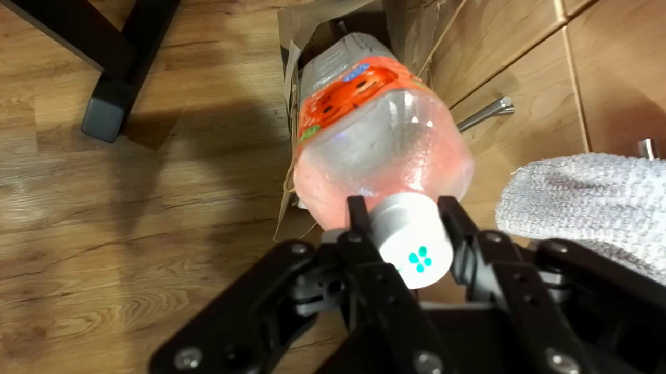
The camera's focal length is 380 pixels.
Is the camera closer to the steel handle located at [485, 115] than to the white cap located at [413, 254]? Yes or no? no
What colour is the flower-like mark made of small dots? The flower-like mark is teal.
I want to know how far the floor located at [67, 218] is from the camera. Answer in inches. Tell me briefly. Along the camera's viewing axis, the floor located at [67, 218] is 35.6in out.
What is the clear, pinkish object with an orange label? It is a plastic bottle.
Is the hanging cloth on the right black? No, the hanging cloth on the right is white or light grey.
